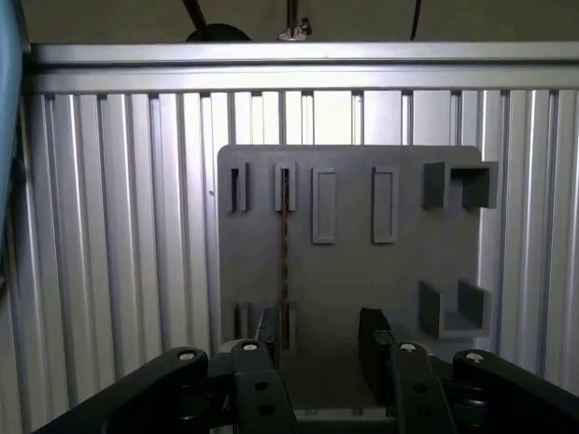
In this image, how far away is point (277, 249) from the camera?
11.40 inches

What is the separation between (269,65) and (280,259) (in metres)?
0.150

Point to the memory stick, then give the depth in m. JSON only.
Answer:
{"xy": [286, 246], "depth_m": 0.288}

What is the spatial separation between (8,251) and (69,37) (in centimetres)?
98.6

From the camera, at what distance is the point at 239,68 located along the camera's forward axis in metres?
0.286

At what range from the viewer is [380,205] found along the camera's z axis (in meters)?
0.282

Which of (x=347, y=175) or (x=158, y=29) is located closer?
(x=347, y=175)

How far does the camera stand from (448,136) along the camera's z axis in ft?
0.960

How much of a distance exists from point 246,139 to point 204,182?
47 mm

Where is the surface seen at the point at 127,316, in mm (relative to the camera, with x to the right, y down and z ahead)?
(-132, 81, 299)

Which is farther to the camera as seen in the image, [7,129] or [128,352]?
[128,352]

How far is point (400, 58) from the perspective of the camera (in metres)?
0.287

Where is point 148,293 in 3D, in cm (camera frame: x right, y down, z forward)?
(-11.5, 6.2, 29.8)

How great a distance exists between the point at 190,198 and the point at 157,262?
59mm

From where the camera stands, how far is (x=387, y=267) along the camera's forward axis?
29.3cm

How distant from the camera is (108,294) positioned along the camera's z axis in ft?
0.970

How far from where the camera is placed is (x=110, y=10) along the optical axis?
1024 millimetres

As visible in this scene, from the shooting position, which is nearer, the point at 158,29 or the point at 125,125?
the point at 125,125
